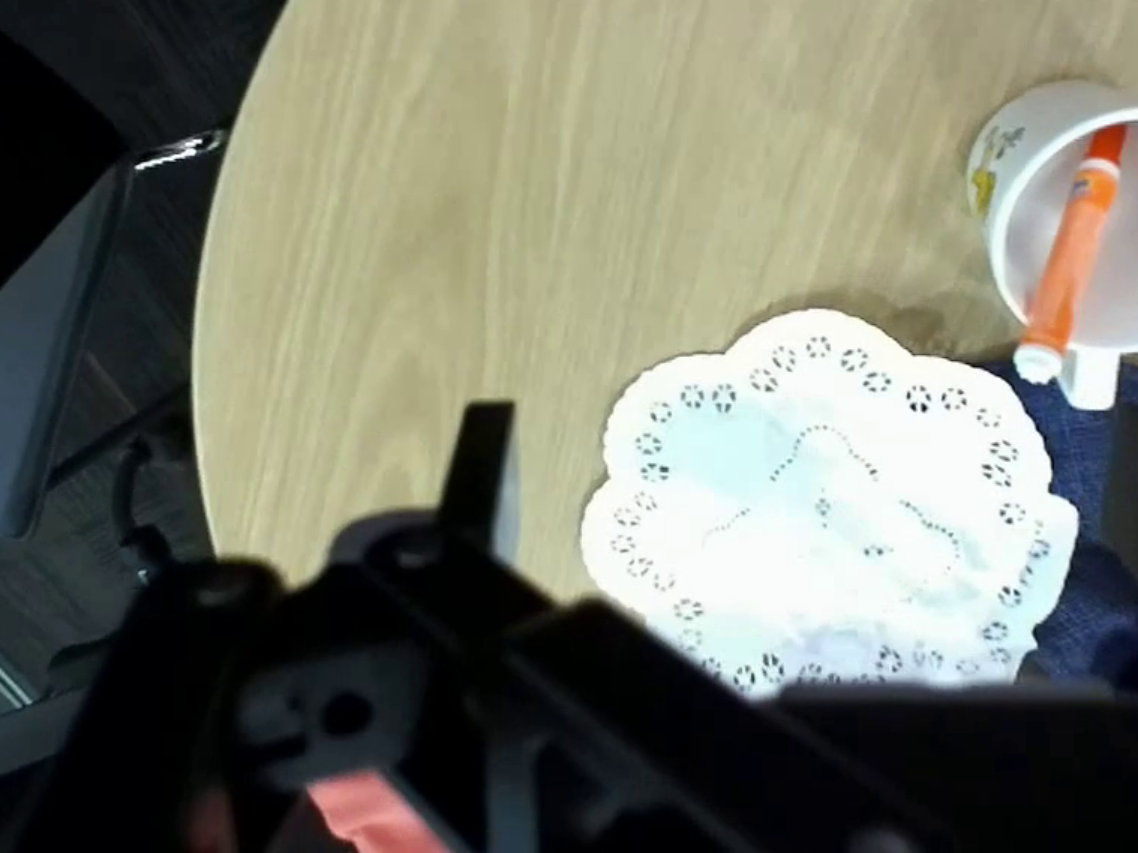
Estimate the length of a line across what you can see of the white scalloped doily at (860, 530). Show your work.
Real size ≈ 22.8 cm
Edge pixels: (607, 426), (1049, 608)
Size in the image = √((1049 - 607)² + (608 - 426)²) = 478 px
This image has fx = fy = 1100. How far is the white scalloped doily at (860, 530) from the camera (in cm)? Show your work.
Distance from the camera = focal length · real size / size in the image = 1100 · 22.8 / 478 = 52.5 cm
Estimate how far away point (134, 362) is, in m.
1.416
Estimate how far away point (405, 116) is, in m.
0.486
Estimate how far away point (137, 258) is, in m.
1.360
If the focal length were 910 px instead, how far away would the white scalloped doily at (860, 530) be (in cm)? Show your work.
Distance from the camera = focal length · real size / size in the image = 910 · 22.8 / 478 = 43.4 cm
